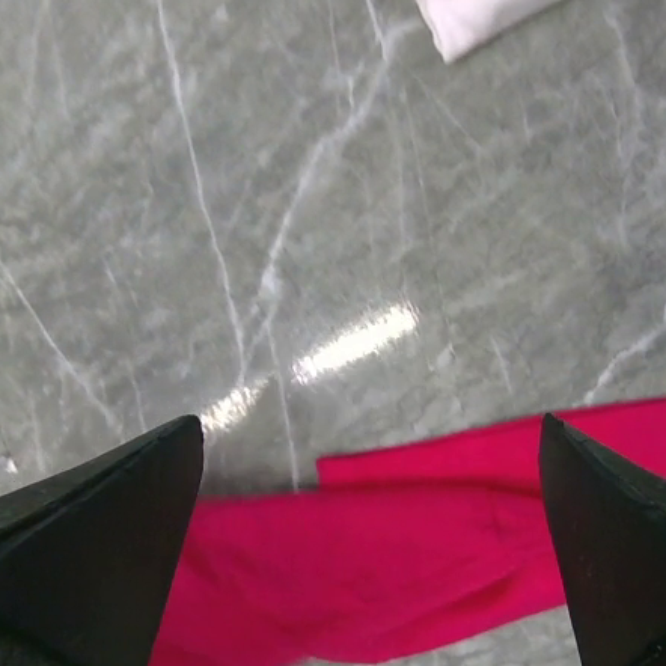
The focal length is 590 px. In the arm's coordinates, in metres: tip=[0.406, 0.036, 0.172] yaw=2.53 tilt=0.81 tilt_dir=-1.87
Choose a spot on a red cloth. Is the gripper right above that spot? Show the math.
Red cloth: pixel (418, 549)
Spot straight below the gripper: (477, 362)
Error right in the picture ~ -0.026 m
Error up in the picture ~ -0.095 m
Picture right, in the arm's axes = (cos(yaw), sin(yaw)) = (cos(2.53), sin(2.53)) = (-0.819, 0.574)
Picture up, in the arm's axes = (-sin(yaw), cos(yaw)) = (-0.574, -0.819)
Move = error right * picture right + error up * picture up = -0.026 * (-0.819, 0.574) + (-0.095) * (-0.574, -0.819) = (0.076, 0.063) m
Target = tip + move = (0.406, 0.036) + (0.076, 0.063) = (0.482, 0.099) m
Distance to move = sqrt(0.076**2 + 0.063**2) = 0.099 m
Lined up (within 0.02 m)? 0.099 >= 0.02, so no
